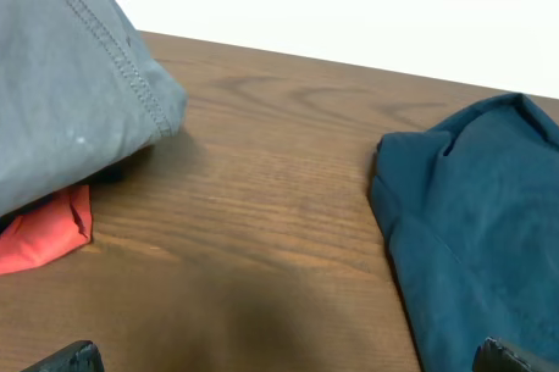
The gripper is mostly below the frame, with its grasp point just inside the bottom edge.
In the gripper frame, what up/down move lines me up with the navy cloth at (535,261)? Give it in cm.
Move 11.3 centimeters down.

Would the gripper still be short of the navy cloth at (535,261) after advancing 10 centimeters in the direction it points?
yes

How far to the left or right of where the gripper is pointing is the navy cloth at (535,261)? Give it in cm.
21.5 centimeters to the right or so.

